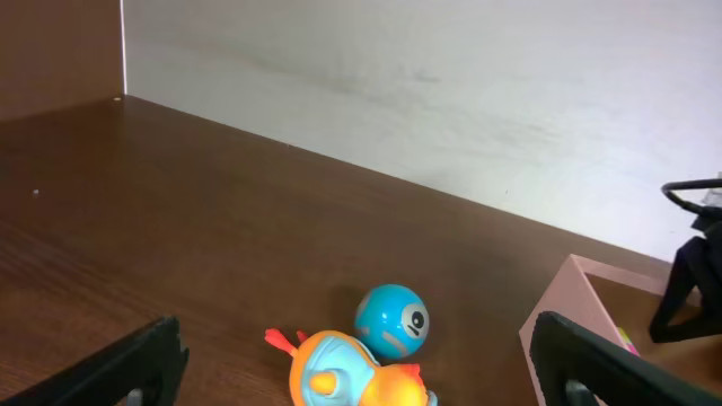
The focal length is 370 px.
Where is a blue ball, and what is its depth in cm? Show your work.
Location: (392, 315)
Endpoints: (366, 295), (418, 347)
Span in pixels = √((418 − 366)² + (347 − 295)²) = 74 px
Physical span ≈ 5.4 cm
Depth = focal length × physical span / span in pixels = 370 × 5.4 / 74 = 27.0 cm
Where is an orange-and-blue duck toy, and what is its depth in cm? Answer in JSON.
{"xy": [340, 378], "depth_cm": 22.0}
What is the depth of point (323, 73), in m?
0.589
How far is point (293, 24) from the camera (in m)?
0.570
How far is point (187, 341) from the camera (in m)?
0.272
